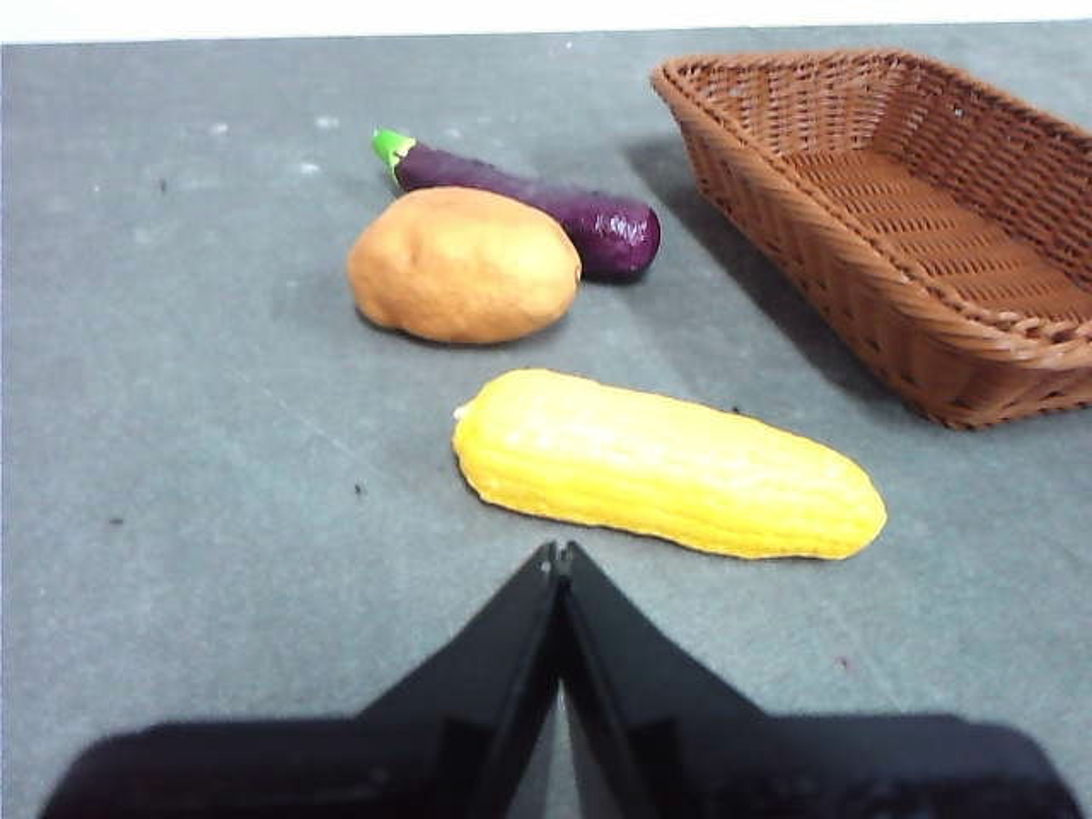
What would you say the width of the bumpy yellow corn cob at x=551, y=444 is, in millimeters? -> I'd estimate 43 millimeters.
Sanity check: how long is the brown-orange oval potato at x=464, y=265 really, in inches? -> close to 3.6 inches
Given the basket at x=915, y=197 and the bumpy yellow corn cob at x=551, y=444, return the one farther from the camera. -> Farther: the basket
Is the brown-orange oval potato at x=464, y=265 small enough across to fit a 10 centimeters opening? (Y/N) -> Y.
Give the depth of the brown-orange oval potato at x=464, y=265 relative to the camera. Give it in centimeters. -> It's about 28.8 centimeters away.
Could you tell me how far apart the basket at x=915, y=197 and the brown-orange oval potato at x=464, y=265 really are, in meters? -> Close to 0.297 meters.
